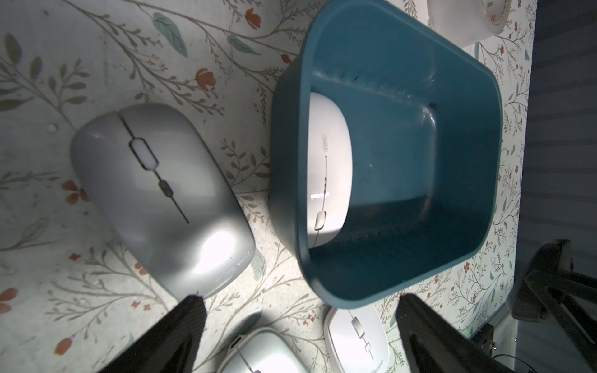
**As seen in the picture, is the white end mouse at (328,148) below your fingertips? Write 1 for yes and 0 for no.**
0.

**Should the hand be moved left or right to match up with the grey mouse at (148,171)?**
My answer: left.

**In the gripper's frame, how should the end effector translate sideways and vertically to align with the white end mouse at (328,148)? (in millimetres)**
Go 21 millimetres right and 46 millimetres up.

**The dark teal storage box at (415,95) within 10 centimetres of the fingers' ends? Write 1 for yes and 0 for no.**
0

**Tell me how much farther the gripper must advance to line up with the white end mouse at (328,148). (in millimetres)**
Estimated 75 millimetres.

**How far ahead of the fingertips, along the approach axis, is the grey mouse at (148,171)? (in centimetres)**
About 3.1 centimetres, forward only.

